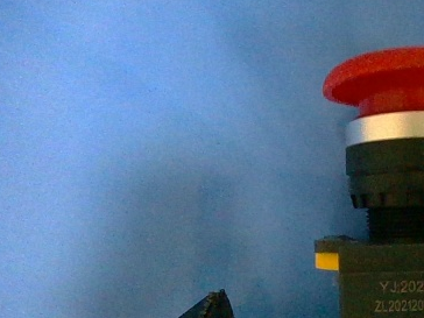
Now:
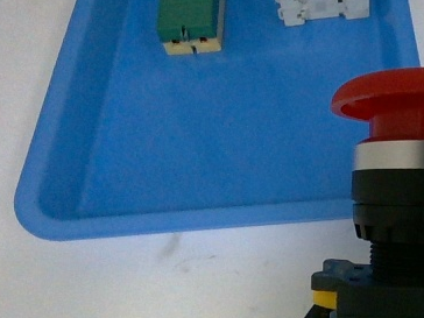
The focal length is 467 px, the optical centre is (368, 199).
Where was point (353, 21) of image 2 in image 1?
out of view
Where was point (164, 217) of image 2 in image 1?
out of view
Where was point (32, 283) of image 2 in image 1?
out of view
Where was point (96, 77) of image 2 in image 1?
out of view
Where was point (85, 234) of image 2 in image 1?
out of view
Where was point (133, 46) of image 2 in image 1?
out of view
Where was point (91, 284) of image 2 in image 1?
out of view
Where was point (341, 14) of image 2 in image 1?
out of view
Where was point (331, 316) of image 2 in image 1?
on the gripper
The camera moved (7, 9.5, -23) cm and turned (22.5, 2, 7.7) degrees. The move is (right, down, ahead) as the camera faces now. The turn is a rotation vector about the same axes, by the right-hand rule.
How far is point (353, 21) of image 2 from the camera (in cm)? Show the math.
In image 1: out of view, so can't triangulate
Depth: about 39.2 cm
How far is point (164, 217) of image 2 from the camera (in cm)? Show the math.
In image 1: out of view, so can't triangulate
Depth: about 27.9 cm
